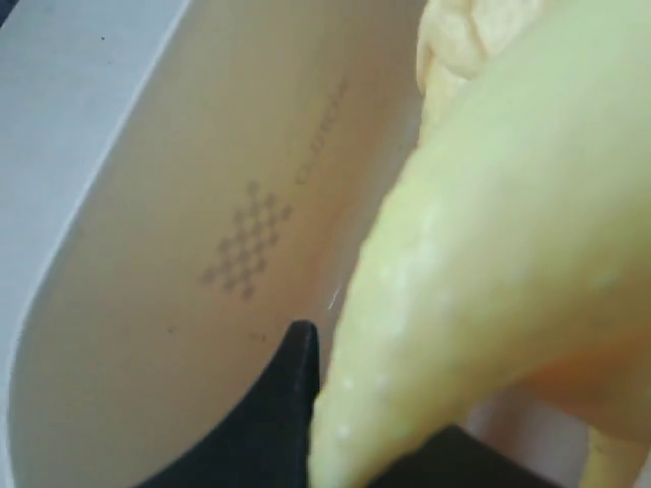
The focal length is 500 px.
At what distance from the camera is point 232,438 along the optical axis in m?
0.072

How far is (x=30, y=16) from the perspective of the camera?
589mm

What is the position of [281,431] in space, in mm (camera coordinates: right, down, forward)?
(-6, 30, 73)

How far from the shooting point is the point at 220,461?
6.6 centimetres

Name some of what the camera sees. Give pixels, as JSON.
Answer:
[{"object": "yellow rubber chicken", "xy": [488, 253]}]

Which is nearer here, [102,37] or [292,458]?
[292,458]

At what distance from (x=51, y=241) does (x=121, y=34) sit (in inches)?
8.21

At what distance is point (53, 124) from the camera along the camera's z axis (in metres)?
0.475

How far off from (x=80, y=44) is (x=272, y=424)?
0.536 metres

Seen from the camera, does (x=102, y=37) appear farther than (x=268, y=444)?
Yes

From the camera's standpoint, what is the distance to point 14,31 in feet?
1.950

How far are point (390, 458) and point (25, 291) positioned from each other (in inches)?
16.25

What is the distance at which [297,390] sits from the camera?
8.5cm

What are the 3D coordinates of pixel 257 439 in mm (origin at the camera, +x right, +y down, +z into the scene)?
(-9, 31, 71)

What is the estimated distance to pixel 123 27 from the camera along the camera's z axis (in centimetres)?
48.2

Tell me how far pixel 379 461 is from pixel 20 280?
42.4cm

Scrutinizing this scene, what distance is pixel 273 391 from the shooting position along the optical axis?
86 millimetres
